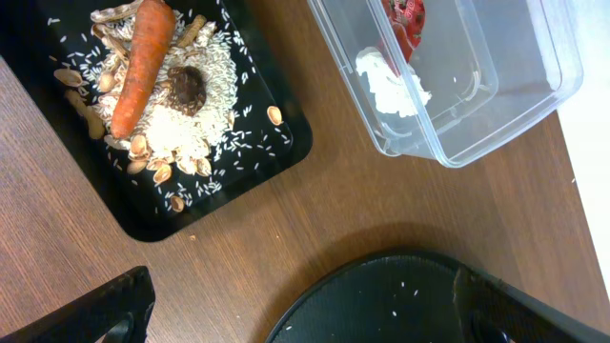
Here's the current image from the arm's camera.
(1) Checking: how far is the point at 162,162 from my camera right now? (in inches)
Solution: 11.5 inches
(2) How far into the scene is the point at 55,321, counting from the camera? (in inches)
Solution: 2.4 inches
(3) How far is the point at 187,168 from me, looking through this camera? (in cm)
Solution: 29.8 centimeters
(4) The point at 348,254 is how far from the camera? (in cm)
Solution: 36.2 centimeters
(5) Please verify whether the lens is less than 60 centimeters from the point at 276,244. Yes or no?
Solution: yes
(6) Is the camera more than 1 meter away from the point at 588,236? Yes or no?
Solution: no
